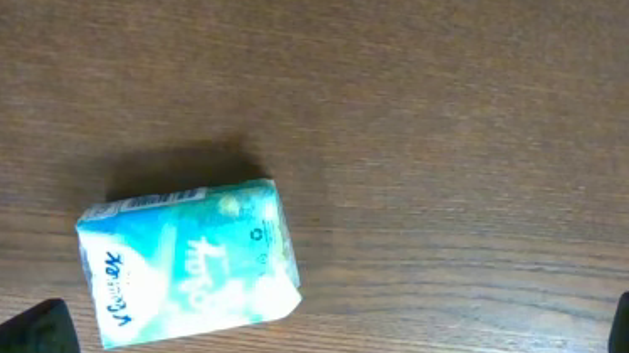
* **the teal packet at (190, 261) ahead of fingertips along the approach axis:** 8.8 centimeters.
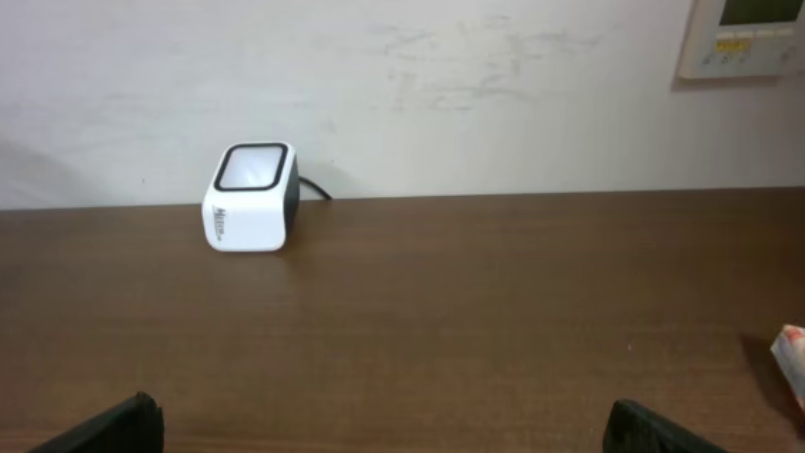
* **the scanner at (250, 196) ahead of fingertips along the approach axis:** 39.9 centimeters.
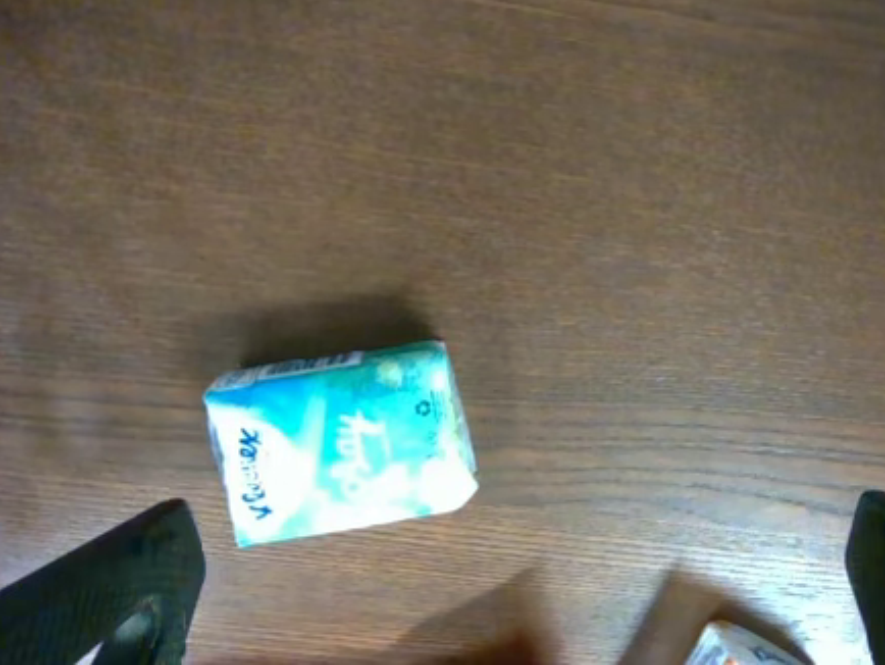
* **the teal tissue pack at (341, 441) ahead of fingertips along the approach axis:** 8.9 centimeters.
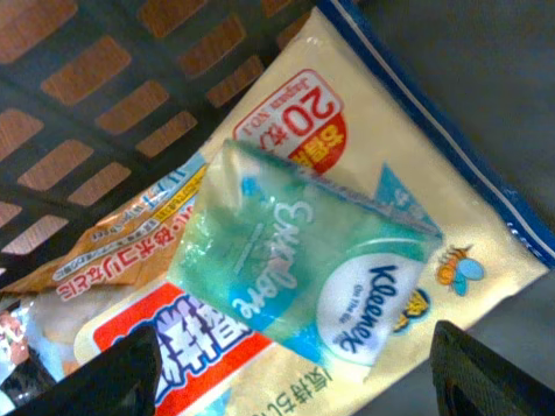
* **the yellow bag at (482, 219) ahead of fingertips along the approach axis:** 5.2 centimeters.
